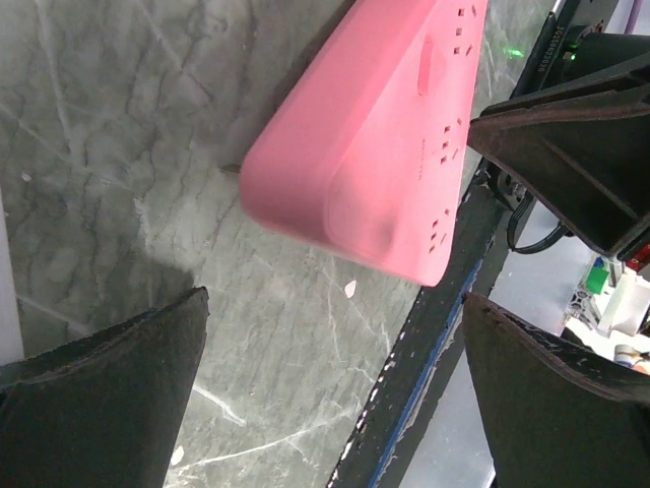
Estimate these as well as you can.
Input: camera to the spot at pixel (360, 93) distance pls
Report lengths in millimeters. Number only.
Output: 122
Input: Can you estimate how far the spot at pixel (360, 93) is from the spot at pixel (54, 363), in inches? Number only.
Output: 3.8
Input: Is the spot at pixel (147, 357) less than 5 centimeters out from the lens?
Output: no
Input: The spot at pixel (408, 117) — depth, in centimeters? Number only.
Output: 13.9
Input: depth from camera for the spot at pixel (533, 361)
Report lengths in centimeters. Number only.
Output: 8.8
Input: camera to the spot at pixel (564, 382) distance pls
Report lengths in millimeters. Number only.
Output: 76
